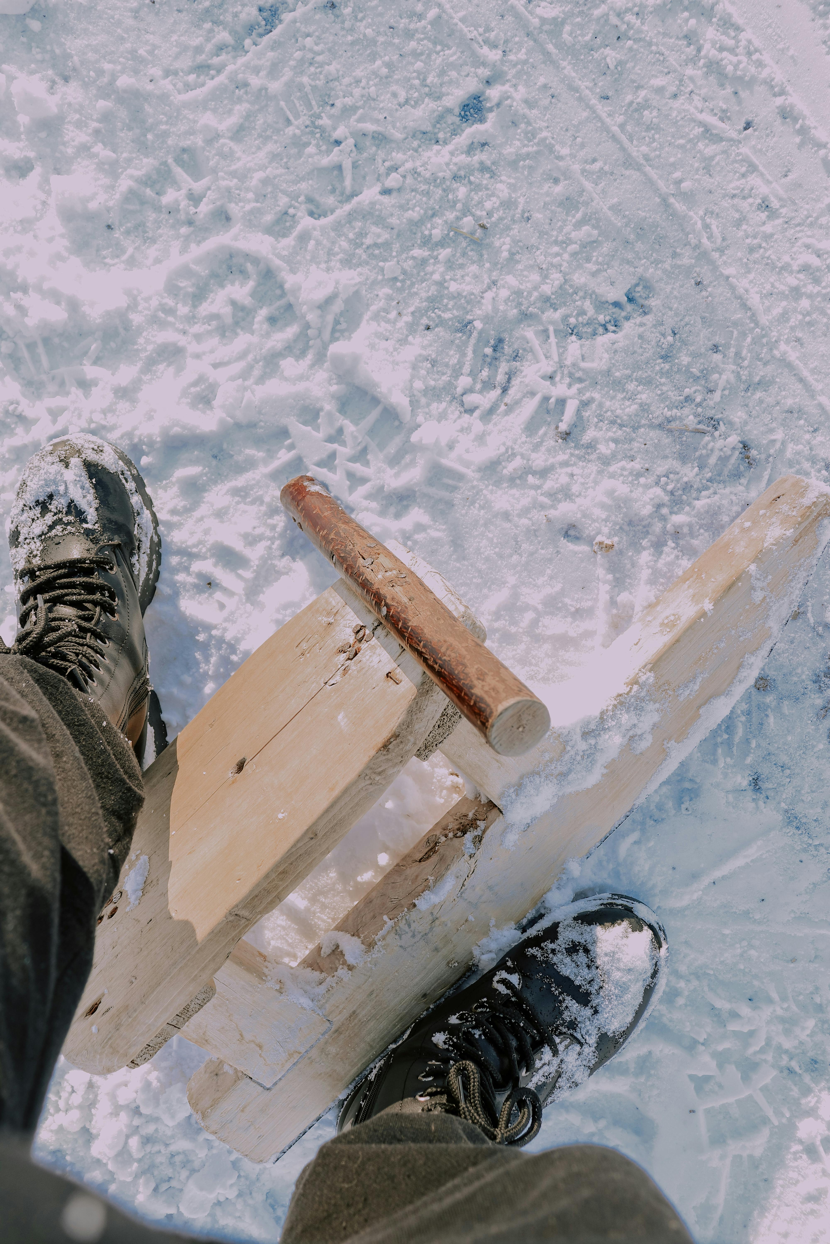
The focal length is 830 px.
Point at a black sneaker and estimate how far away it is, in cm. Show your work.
Position in the image: (526, 1024)
Edges: (340, 1131), (661, 927)
Span in pixels = √((661 − 340)² + (1131 − 927)²) = 380 px
True span ≈ 26.0 cm
Distance = focal length × true span / span in pixels = 830 × 26.0 / 380 = 56.8 cm
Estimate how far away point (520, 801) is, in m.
0.510
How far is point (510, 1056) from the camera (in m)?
0.545
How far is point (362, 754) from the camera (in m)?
0.457
